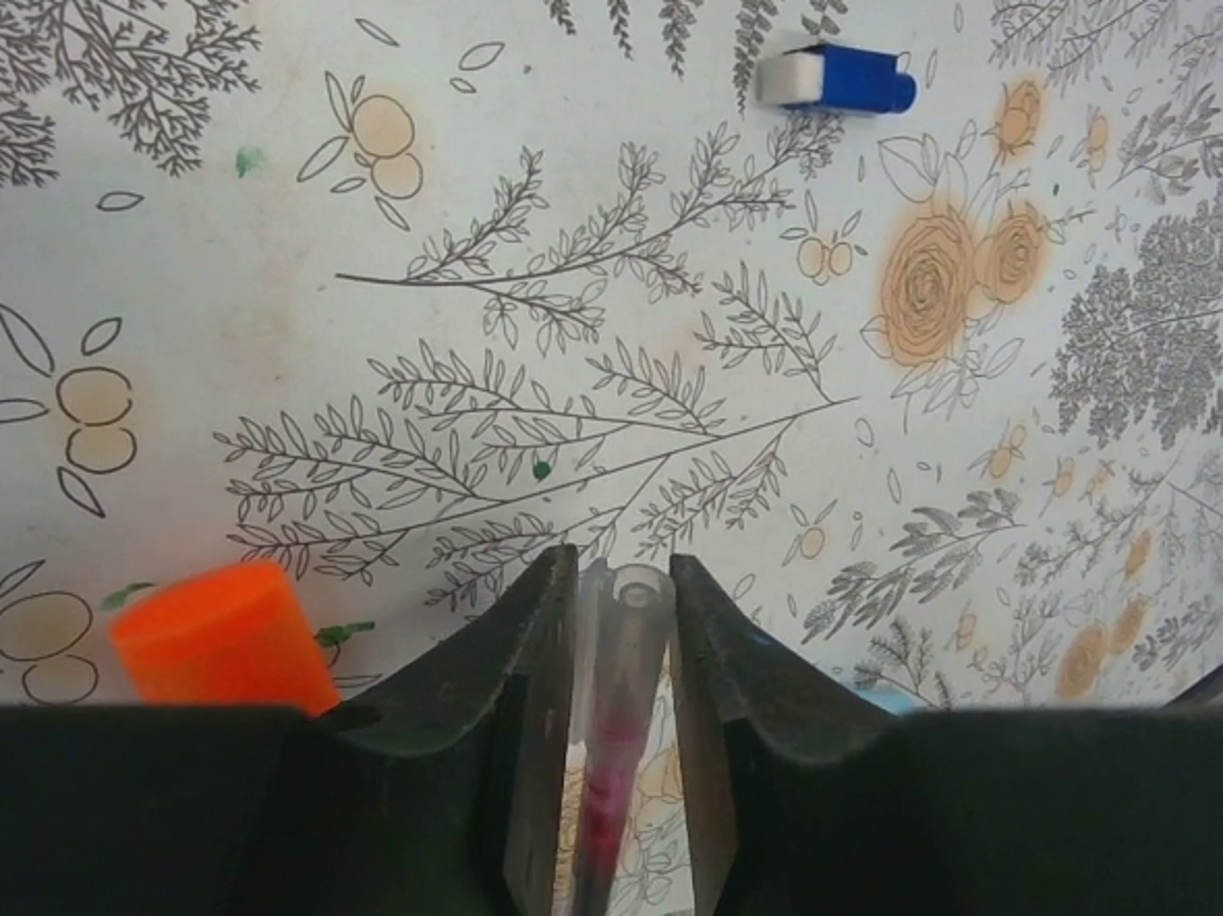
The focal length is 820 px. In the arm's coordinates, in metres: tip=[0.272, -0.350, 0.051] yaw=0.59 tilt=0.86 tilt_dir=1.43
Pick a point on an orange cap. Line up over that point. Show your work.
Orange cap: at (222, 637)
Where the gripper would land: (540, 530)
Gap right in the picture ≈ -0.065 m
Gap up in the picture ≈ 0.000 m
Picture right, in the arm's axes = (cos(yaw), sin(yaw)) = (cos(0.59), sin(0.59)) = (0.831, 0.556)
Picture up, in the arm's axes = (-sin(yaw), cos(yaw)) = (-0.556, 0.831)
Move = gap right · picture right + gap up · picture up = -0.065 · (0.831, 0.556) + 0.000 · (-0.556, 0.831) = (-0.054, -0.036) m
New position = tip + move = (0.272, -0.350) + (-0.054, -0.036) = (0.218, -0.386) m
Length of the move = √((-0.054)² + (-0.036)²) = 0.065 m
Already lined up (within 0.02 m)? 0.065 ≥ 0.02, so no
